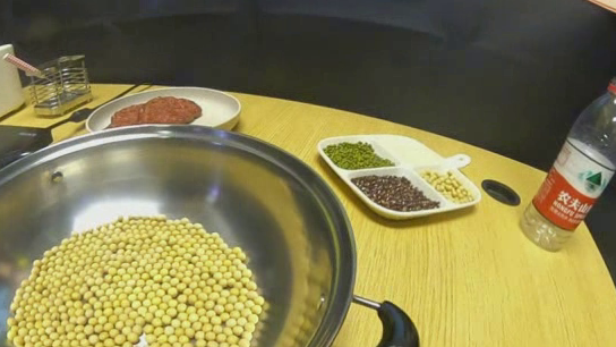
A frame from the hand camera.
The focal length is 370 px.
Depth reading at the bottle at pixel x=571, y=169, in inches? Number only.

11.5

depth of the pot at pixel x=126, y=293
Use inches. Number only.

7.5

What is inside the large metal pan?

A pile of round, yellowish beans is in the metal pan.

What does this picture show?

It shows a light wooden table with food items, dishes and a plastic bottle set out on it.

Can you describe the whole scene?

A large shiny metal pan with a black handle holds many yellowish beans at the front of a curved wooden table. Behind it are a white plate with reddish-brown food and a divided white dish with green, dark and pale beans, while a clear bottle with a red and white label stands at the right. A small wire rack sits at the far left, and a dark surface rises behind the table.

